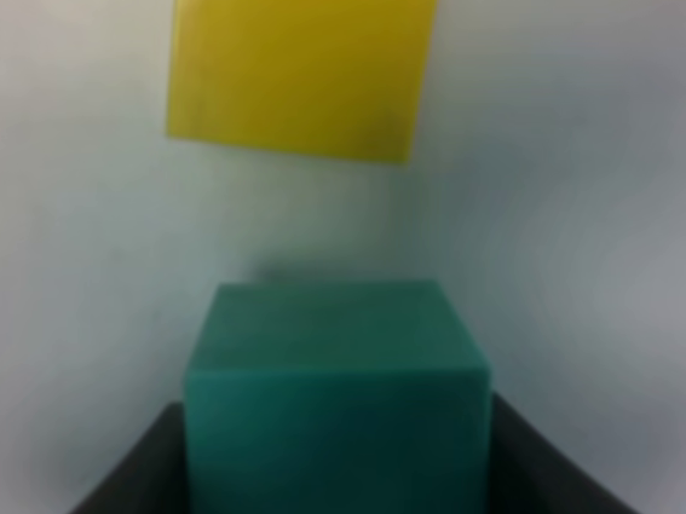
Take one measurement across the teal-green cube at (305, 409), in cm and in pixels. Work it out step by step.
True span: about 4.2 cm
Endpoints: (186, 409), (490, 409)
Span in the image = 490 - 186 = 304 px
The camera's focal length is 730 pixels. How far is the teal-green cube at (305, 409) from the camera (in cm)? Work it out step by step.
Depth = focal length * true span / span in the image = 730 * 4.2 / 304 = 10.1 cm
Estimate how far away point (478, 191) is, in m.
0.160
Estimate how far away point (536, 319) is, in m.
0.170
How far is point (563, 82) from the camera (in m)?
0.156
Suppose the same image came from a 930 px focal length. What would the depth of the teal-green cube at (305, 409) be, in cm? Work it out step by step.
Depth = focal length * true span / span in the image = 930 * 4.2 / 304 = 12.8 cm
